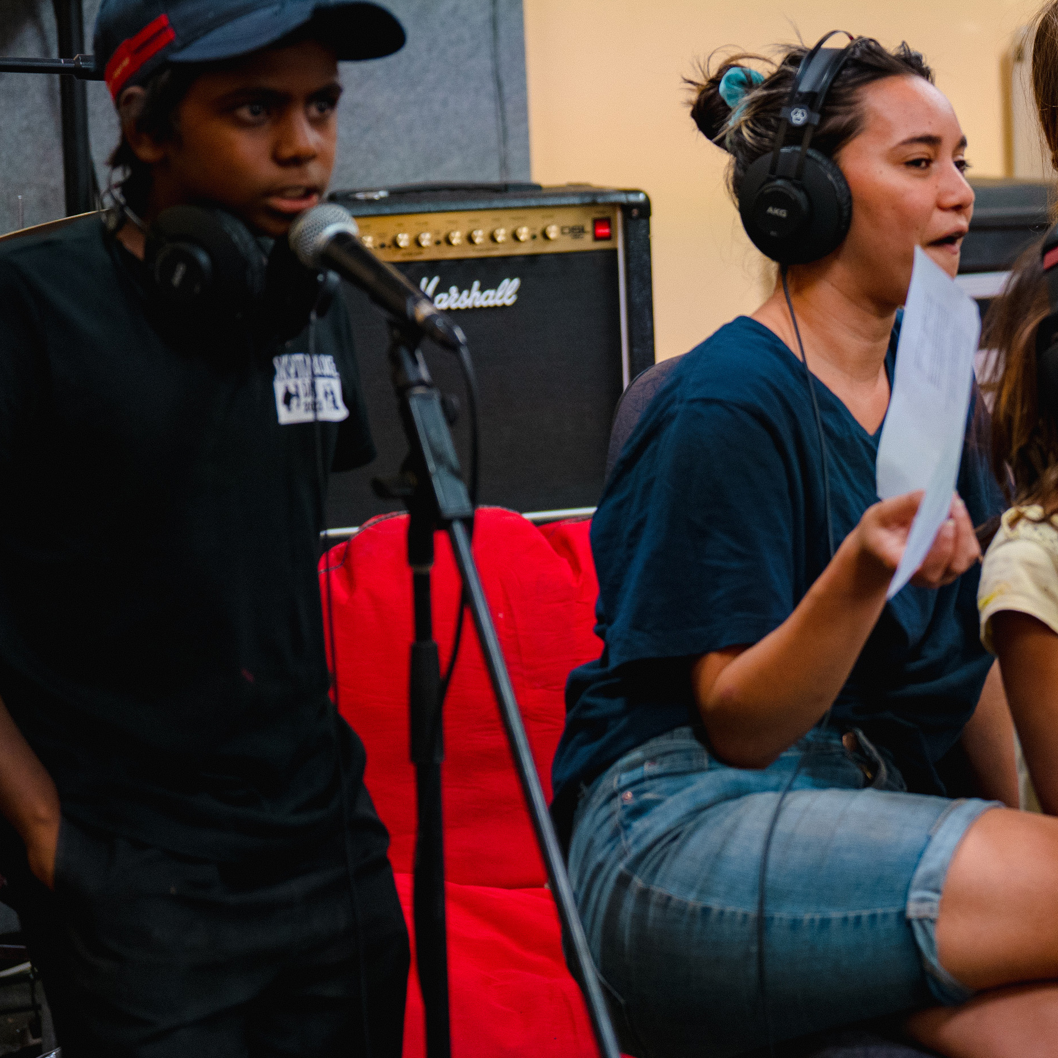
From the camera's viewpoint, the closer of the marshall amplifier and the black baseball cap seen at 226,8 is the black baseball cap.
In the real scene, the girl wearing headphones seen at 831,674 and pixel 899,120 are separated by 1.9 feet, point to point.
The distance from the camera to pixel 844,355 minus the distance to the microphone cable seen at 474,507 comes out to 1.5 feet.
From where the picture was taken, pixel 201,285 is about 6.7 feet away.
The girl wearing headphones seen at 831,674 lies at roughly 6.8 feet from the camera.
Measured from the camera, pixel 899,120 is 7.7 feet away.
